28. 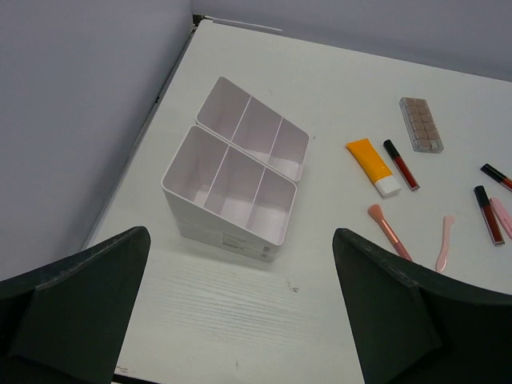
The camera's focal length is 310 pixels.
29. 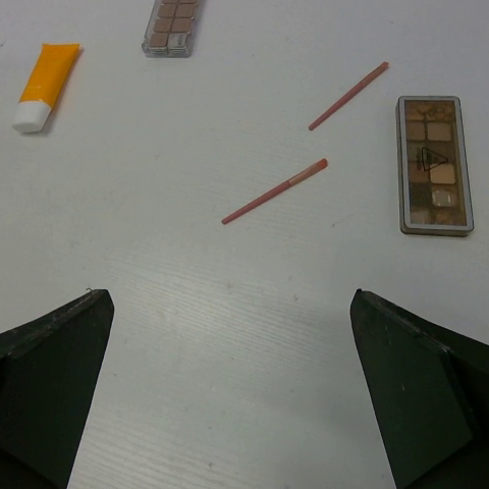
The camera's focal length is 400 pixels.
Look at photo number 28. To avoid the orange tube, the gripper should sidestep left.
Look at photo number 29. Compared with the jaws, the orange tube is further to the left in the image.
